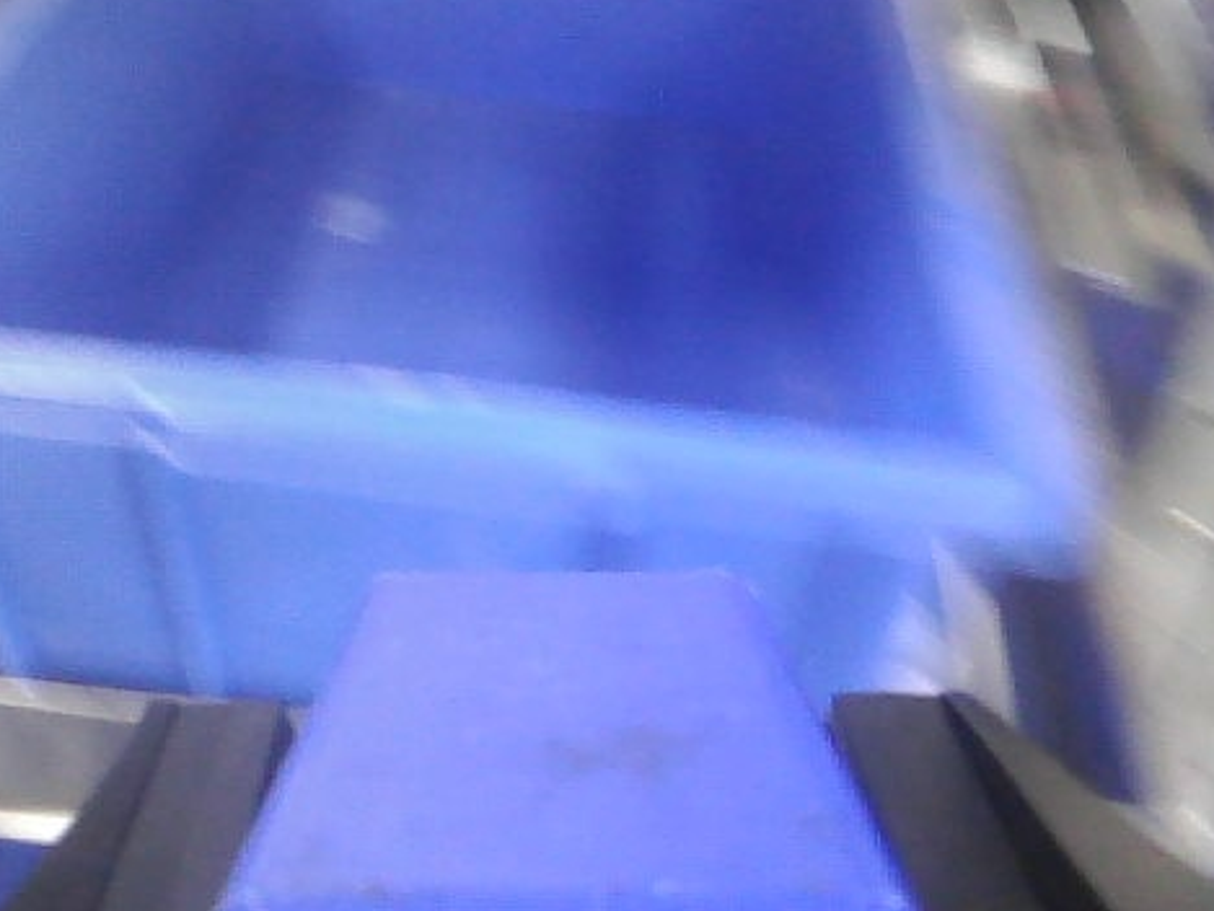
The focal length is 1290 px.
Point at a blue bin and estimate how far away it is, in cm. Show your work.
Pixel: (562, 860)
Edge pixels: (252, 835), (876, 835)
Apparent size = 876 - 252 = 624 px
True size ≈ 3.9 cm
Depth = focal length · true size / apparent size = 1290 · 3.9 / 624 = 8.1 cm
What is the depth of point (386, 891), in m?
0.075
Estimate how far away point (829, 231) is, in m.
0.607
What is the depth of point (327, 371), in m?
0.589
